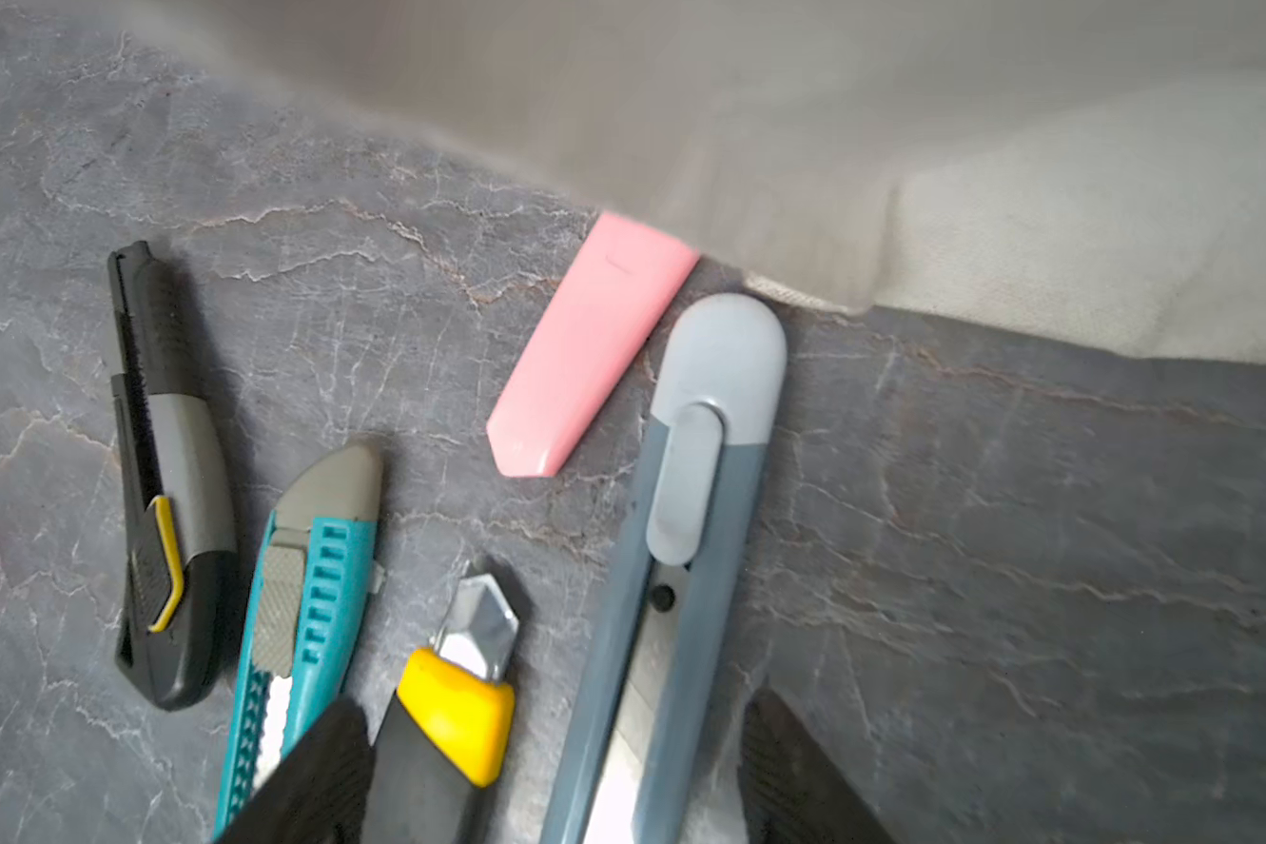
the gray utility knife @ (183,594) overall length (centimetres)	14.0
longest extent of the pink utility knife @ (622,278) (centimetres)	7.0
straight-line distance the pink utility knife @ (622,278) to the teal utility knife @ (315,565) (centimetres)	10.9
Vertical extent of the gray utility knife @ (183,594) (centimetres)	2.5
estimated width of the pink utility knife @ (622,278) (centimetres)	2.5
